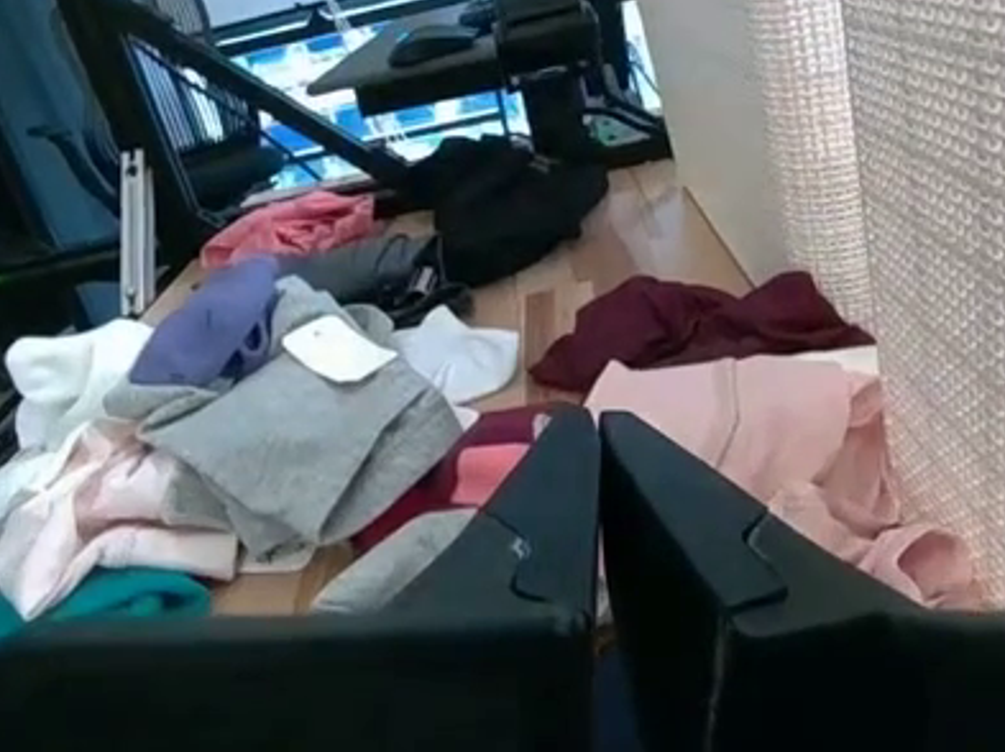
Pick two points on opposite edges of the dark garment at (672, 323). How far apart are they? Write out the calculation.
Actual size ≈ 13.9 cm
Opposite edges: (554, 343), (821, 299)
Size in pixels = √((821 - 554)² + (343 - 299)²) = 271 px
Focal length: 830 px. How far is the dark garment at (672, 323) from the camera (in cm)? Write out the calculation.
Depth = focal length × actual size / size in pixels = 830 × 13.9 / 271 = 42.6 cm
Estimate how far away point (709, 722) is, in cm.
6.4
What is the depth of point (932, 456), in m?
0.221
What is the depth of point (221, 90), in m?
0.751
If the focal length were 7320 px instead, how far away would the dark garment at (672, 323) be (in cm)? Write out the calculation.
Depth = focal length × actual size / size in pixels = 7320 × 13.9 / 271 = 375.5 cm
